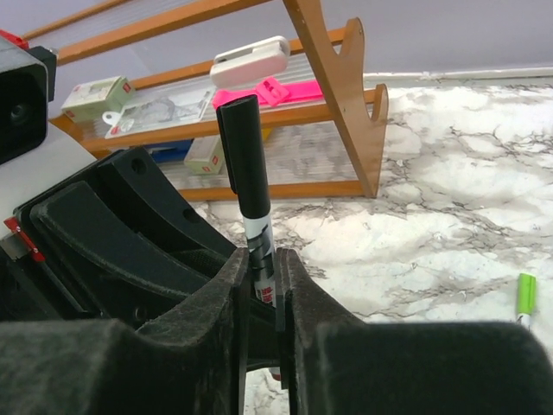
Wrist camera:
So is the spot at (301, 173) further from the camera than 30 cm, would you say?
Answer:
Yep
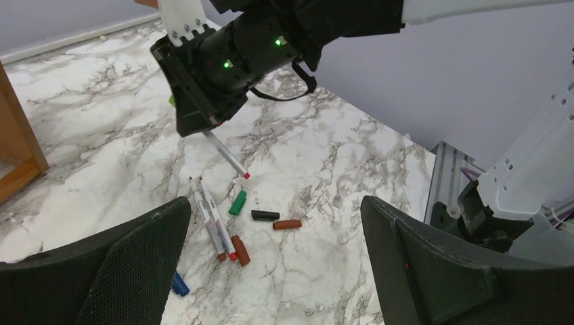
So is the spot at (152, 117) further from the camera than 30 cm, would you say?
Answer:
Yep
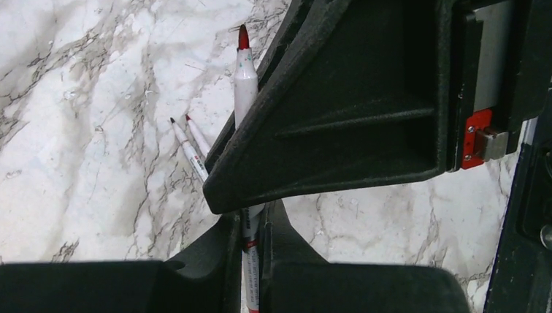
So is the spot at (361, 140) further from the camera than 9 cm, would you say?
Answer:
Yep
